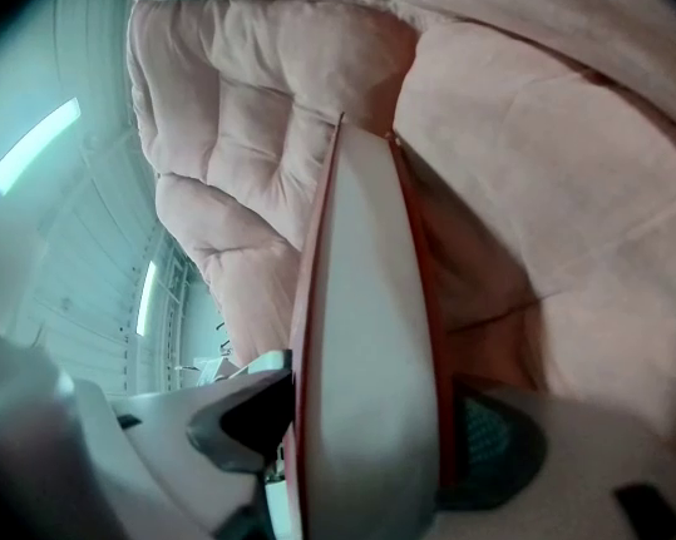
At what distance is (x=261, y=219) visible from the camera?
36.3 centimetres

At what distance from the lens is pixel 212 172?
12.72 inches

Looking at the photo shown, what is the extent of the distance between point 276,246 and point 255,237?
48mm

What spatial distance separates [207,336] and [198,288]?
1170 millimetres

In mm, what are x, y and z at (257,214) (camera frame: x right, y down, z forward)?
(-161, -110, 363)

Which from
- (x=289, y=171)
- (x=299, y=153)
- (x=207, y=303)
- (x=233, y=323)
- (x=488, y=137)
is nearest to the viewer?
(x=488, y=137)

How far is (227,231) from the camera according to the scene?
0.356m

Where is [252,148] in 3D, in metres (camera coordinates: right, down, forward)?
(-0.137, -0.190, 0.262)

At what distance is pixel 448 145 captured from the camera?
3.57 inches

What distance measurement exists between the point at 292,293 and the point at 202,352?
4.744m

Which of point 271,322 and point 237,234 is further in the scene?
point 237,234

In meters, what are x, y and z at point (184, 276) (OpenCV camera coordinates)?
(-3.654, 0.122, 3.955)

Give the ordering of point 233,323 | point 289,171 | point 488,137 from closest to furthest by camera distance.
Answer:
point 488,137 < point 289,171 < point 233,323

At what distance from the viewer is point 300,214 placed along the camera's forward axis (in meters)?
0.291

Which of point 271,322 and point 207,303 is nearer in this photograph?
point 271,322

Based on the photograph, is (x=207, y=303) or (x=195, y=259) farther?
(x=207, y=303)

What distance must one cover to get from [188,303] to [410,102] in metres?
5.339

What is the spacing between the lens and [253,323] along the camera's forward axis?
28.9cm

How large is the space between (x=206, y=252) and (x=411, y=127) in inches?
16.62

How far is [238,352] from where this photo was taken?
0.279 m

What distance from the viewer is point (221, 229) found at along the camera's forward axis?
1.169 feet

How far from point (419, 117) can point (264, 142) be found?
23.9 centimetres

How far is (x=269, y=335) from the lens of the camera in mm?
280
